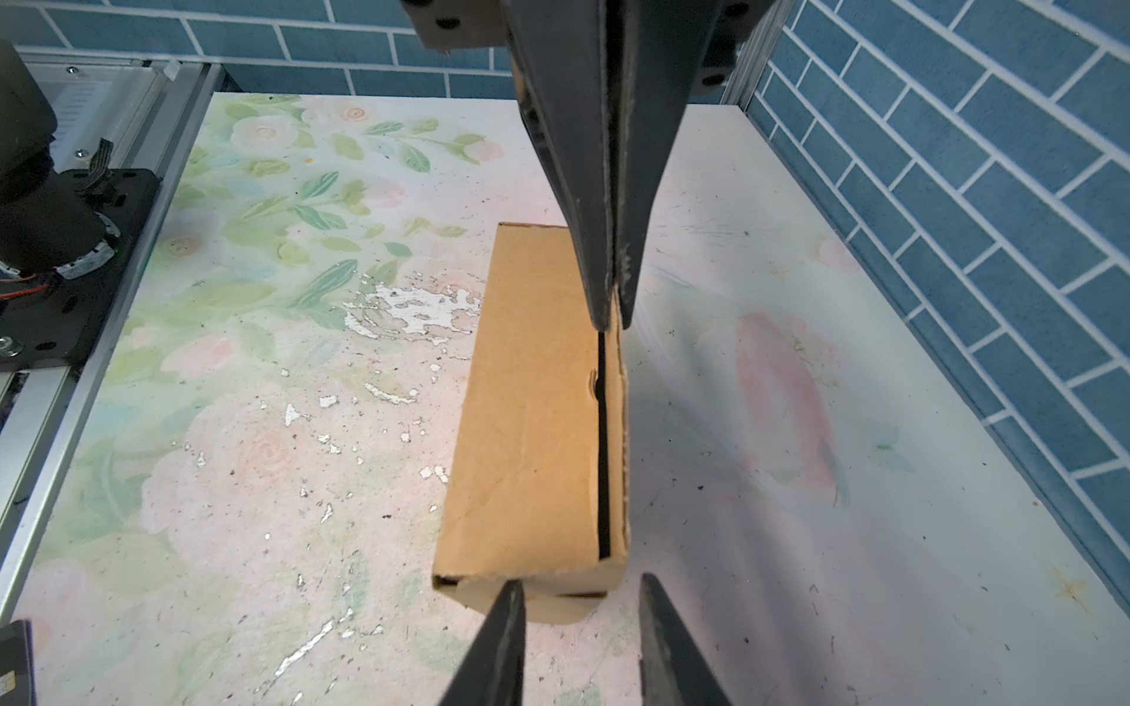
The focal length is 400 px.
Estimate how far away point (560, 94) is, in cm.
7.3
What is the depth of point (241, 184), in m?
0.393
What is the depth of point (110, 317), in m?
0.303
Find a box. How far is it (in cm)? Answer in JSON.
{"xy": [535, 508], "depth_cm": 12.0}
